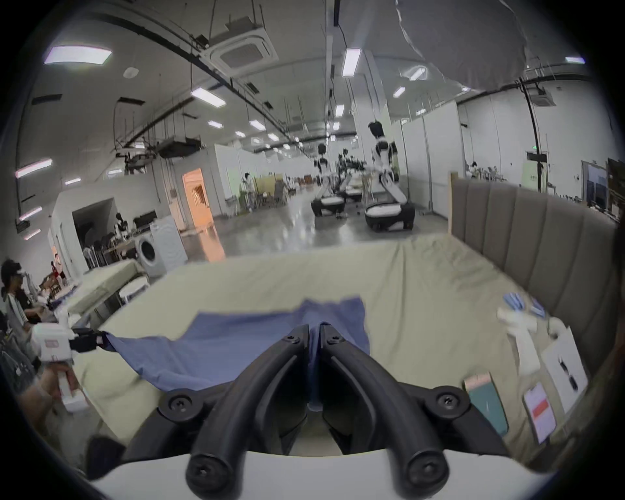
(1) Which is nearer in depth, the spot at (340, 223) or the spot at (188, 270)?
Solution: The spot at (188, 270)
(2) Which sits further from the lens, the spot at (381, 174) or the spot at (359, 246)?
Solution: The spot at (381, 174)
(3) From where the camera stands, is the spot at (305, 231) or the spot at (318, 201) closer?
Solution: The spot at (305, 231)
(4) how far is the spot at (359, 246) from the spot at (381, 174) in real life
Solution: 1.75 metres
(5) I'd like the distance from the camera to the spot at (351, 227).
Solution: 2.96 metres
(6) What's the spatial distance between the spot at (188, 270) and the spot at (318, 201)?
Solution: 3.19 metres
